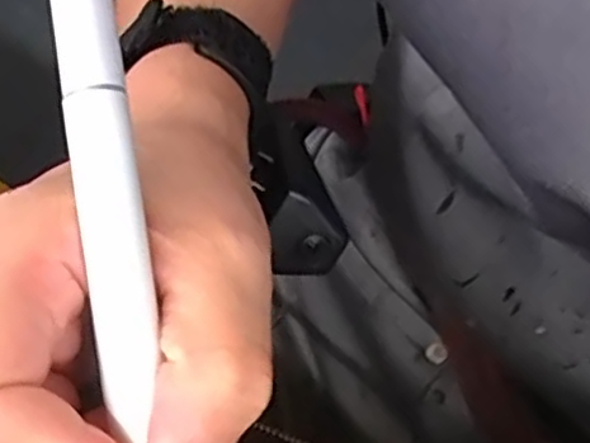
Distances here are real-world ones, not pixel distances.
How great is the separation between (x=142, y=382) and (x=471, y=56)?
0.379ft

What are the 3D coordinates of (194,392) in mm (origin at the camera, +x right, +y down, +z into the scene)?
(-19, 32, 147)

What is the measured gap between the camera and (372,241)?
0.363 meters

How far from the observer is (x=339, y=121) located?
44.0 cm

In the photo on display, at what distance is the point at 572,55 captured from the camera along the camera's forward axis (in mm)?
184

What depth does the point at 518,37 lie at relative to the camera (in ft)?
0.630

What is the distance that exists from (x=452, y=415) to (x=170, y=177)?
0.195 meters

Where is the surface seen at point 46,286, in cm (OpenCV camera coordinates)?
(-4.7, 1.2, 14.8)

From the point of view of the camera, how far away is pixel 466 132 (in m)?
0.275

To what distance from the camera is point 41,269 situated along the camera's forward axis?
148 millimetres

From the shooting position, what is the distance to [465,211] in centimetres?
29.7

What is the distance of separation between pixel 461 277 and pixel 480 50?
11.7cm

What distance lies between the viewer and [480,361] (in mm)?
328

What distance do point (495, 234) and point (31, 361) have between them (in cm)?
18.9

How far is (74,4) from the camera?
0.155 meters

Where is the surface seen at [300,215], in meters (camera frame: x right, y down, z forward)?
(0.001, -0.002, 0.269)
